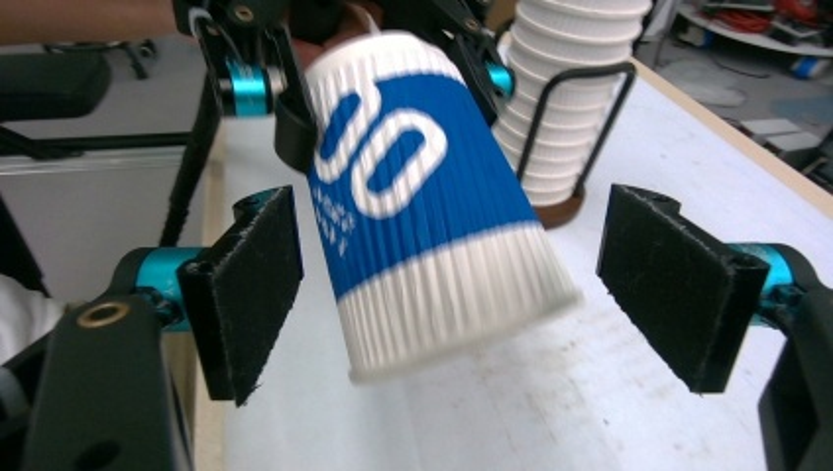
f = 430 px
In the real world, how wide is the cup at (446, 273)?
=> Roughly 54 millimeters
Give me the depth of the cup at (446, 273).
=> Roughly 100 millimeters
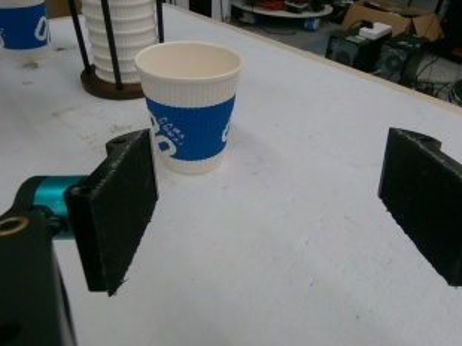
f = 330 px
Give me the depth of the cup at (188, 70).
=> Roughly 280 millimeters
